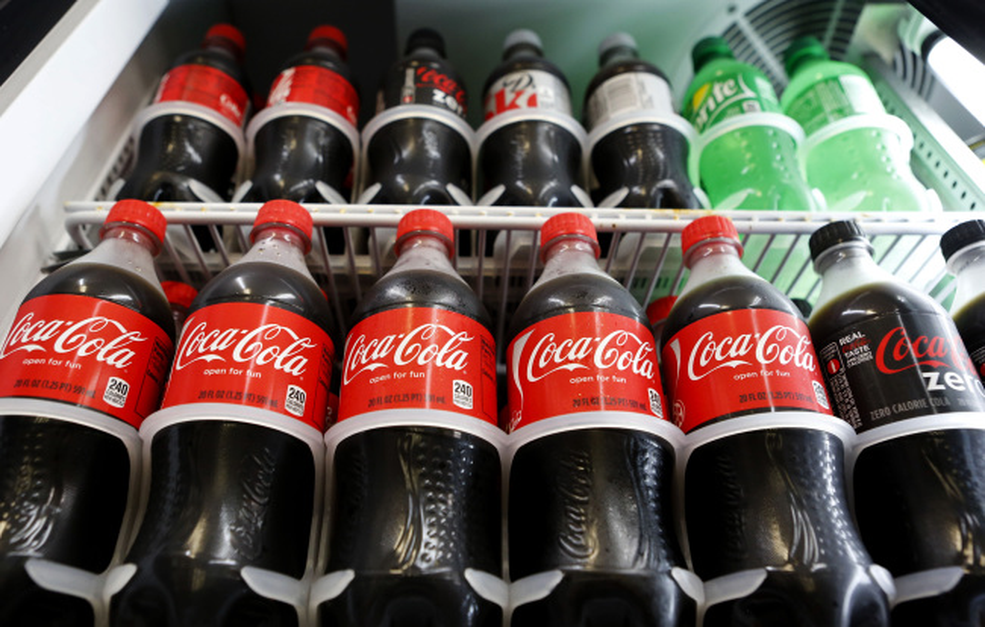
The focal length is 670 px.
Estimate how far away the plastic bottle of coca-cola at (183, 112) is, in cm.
45.7
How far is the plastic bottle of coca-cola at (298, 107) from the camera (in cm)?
46.0
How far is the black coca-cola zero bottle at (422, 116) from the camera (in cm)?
46.2
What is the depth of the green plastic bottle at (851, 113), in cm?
46.0
